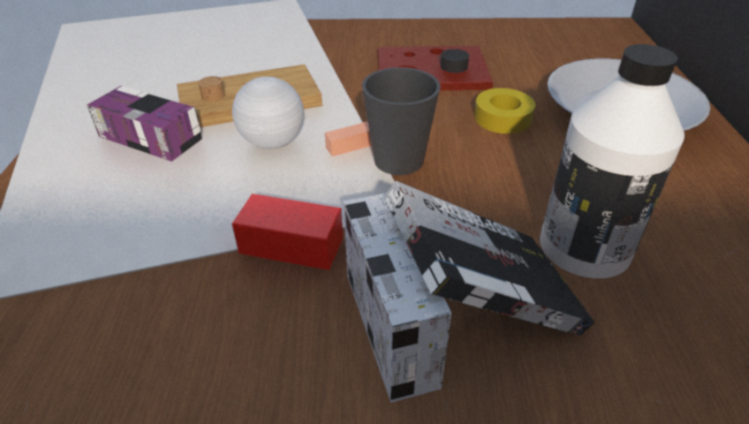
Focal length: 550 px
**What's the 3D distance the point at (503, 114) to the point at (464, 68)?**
approximately 114 mm

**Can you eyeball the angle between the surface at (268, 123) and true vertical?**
approximately 14 degrees

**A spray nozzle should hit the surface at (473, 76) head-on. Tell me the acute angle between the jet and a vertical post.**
approximately 0 degrees

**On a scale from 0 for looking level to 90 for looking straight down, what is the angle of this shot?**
approximately 41 degrees

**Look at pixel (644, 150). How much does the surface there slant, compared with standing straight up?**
approximately 32 degrees

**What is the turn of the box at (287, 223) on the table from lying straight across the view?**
approximately 14 degrees

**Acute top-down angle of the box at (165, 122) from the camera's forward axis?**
approximately 63 degrees

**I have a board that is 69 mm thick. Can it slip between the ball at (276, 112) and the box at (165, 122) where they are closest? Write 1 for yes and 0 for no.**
0

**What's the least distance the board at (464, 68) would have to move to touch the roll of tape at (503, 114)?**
approximately 32 mm

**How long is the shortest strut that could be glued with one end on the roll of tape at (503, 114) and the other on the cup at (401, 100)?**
approximately 81 mm

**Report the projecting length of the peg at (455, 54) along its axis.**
approximately 15 mm

